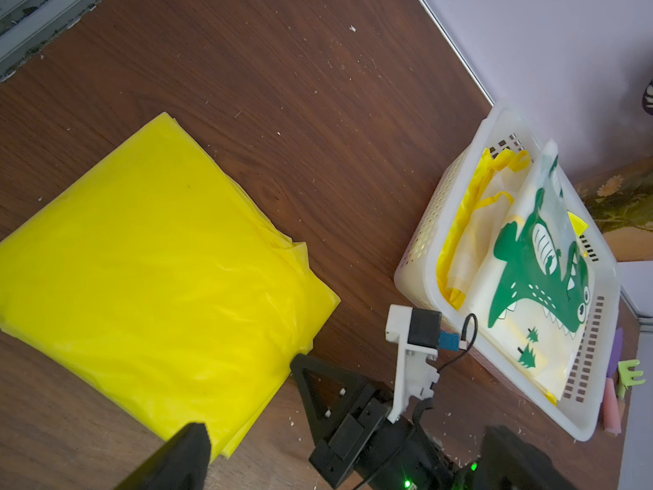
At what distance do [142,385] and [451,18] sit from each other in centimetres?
59.6

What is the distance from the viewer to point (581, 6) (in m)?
0.367

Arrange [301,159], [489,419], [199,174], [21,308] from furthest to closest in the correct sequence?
[489,419]
[301,159]
[199,174]
[21,308]

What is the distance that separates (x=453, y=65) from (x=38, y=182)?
54.2 cm

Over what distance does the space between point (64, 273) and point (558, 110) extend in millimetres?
665

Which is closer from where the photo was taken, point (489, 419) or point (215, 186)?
point (215, 186)

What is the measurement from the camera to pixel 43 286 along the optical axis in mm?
211

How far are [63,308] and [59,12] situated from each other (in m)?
0.224

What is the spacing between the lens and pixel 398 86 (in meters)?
0.410

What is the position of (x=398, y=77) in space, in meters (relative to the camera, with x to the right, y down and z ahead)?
(0.104, -0.220, 0.413)

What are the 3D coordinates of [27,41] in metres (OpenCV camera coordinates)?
(-0.227, -0.145, 0.247)

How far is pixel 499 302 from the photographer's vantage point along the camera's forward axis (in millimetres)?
282

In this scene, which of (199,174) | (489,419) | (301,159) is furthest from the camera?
(489,419)

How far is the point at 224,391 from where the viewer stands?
24.8 cm

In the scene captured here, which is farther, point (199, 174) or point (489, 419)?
point (489, 419)

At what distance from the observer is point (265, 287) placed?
27.5cm

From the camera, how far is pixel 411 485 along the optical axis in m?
0.193

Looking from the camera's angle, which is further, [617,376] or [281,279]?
[617,376]

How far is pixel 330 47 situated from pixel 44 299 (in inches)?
14.26

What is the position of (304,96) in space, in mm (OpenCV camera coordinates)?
(-23, -156, 339)

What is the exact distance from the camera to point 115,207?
239 mm

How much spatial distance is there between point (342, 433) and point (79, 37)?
360mm

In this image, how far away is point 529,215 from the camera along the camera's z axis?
299 millimetres
